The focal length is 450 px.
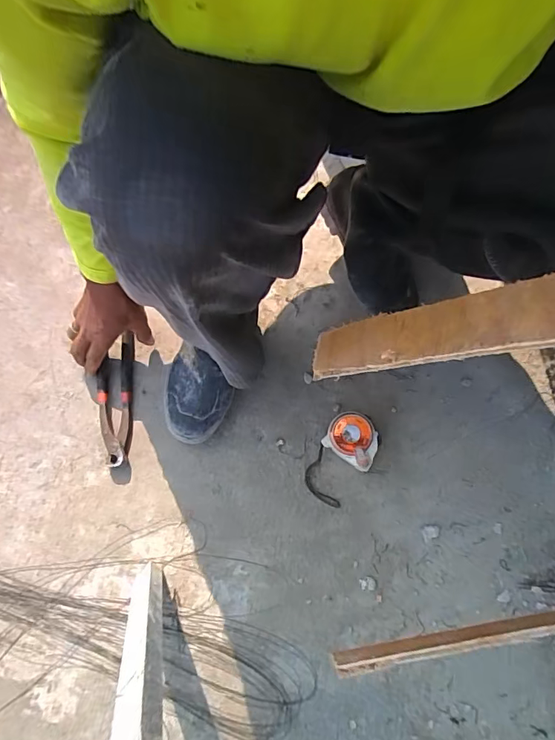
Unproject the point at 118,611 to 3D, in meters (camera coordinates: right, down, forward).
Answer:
(-0.204, 0.312, 0.559)

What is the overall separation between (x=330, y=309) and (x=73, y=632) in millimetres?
573

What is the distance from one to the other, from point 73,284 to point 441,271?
58.1 cm

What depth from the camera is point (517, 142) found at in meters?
0.395

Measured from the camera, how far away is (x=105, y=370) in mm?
660

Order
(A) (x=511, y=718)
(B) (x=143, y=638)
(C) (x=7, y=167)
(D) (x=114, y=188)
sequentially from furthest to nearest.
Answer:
(C) (x=7, y=167), (A) (x=511, y=718), (B) (x=143, y=638), (D) (x=114, y=188)

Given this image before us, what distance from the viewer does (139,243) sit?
23.4 centimetres

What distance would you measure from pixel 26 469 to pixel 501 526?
66.4cm

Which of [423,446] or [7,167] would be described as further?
[7,167]

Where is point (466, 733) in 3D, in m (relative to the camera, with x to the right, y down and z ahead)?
(0.228, 0.439, 0.514)

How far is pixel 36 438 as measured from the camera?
0.639m

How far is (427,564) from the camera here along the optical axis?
22.84 inches

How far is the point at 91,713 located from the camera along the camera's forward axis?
523mm

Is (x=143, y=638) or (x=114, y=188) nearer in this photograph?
(x=114, y=188)

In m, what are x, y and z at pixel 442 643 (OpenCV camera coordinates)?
(0.130, 0.216, 0.340)

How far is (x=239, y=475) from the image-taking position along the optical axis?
2.031ft

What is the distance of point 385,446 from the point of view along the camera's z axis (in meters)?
0.636

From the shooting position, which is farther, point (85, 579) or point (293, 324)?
point (293, 324)

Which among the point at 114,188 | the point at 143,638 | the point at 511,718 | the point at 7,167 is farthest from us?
the point at 7,167

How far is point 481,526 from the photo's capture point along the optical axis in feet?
1.965

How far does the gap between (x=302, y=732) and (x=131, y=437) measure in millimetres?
433

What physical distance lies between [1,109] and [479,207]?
0.863 metres

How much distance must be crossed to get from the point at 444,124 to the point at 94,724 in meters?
0.754
